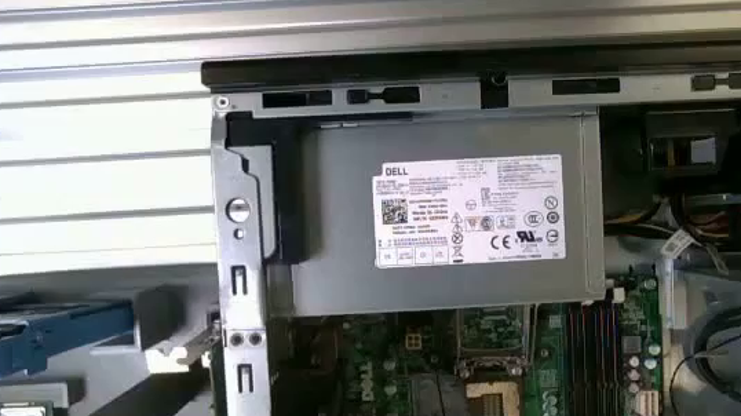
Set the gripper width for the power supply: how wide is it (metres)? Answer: 0.077
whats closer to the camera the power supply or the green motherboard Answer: power supply
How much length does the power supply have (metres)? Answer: 0.121
